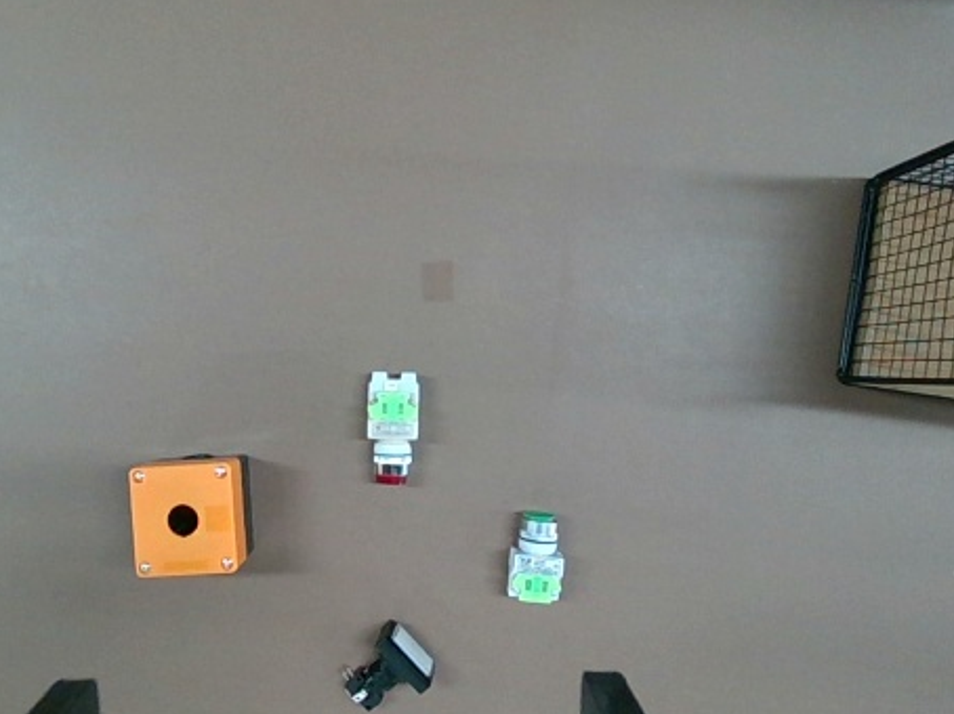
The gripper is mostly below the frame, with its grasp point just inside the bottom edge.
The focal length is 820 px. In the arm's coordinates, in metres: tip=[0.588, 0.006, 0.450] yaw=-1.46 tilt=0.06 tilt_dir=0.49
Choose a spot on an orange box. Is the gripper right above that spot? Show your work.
Orange box: at (188, 502)
Spot straight below the gripper: (398, 453)
Gap right in the picture ≈ -0.144 m
Gap up in the picture ≈ -0.028 m
Picture right, in the arm's axes = (cos(yaw), sin(yaw)) = (cos(-1.46), sin(-1.46)) = (0.111, -0.994)
Picture up, in the arm's axes = (-sin(yaw), cos(yaw)) = (0.994, 0.111)
Move = gap right · picture right + gap up · picture up = -0.144 · (0.111, -0.994) + (-0.028) · (0.994, 0.111) = (-0.044, 0.140) m
Goal = tip + move = (0.588, 0.006) + (-0.044, 0.140) = (0.544, 0.146) m
Length of the move = √((-0.044)² + 0.140²) = 0.147 m
Lined up (within 0.02 m)? 0.147 ≥ 0.02, so no
